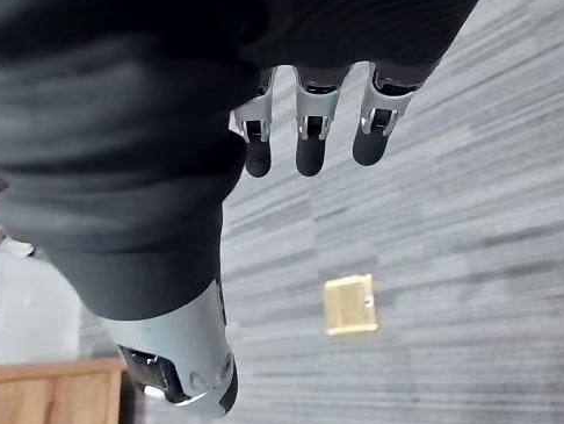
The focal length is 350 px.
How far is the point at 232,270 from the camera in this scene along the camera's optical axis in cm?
93.6

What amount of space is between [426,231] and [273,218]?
0.38 meters

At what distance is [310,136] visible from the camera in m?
0.17

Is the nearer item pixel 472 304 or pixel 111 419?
pixel 472 304

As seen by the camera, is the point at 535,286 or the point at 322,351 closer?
the point at 535,286

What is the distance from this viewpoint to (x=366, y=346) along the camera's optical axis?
655mm

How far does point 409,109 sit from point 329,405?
0.61m

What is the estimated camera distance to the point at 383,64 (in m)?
0.10

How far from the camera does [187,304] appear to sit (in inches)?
3.63

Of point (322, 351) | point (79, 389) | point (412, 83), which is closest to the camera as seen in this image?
point (412, 83)

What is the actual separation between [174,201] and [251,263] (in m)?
0.85

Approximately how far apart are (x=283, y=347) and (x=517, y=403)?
443mm

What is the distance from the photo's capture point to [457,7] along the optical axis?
67 millimetres

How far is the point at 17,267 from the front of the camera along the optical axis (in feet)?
4.54

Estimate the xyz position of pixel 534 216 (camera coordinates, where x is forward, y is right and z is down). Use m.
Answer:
(0.543, 0.381, 0.008)

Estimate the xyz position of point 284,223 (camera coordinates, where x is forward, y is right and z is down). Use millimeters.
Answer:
(861, 7, 29)

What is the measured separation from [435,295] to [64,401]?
3.328 feet

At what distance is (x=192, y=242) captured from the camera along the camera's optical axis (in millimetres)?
73

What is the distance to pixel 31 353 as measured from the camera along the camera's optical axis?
1328 mm

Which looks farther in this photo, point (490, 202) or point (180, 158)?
point (490, 202)

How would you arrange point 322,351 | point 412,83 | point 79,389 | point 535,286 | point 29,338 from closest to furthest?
1. point 412,83
2. point 535,286
3. point 322,351
4. point 79,389
5. point 29,338

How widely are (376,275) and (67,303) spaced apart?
4.649 feet

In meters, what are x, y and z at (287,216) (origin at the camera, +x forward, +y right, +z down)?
(0.860, 0.012, 0.012)
